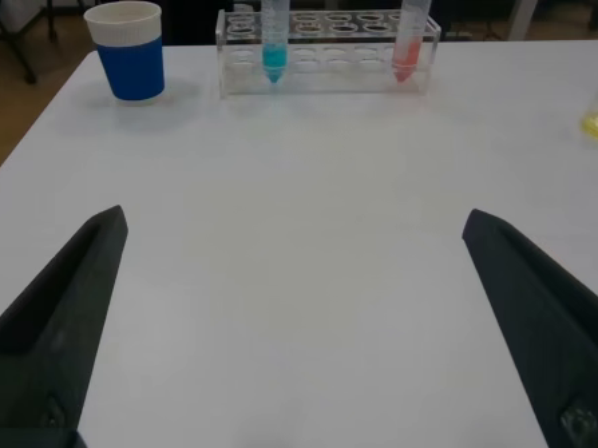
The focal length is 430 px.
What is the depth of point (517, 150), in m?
0.412
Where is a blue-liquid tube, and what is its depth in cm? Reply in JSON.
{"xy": [273, 54], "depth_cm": 47.1}
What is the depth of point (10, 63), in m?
2.475
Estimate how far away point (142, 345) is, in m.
0.261
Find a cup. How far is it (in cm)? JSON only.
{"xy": [125, 22], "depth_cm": 41.0}
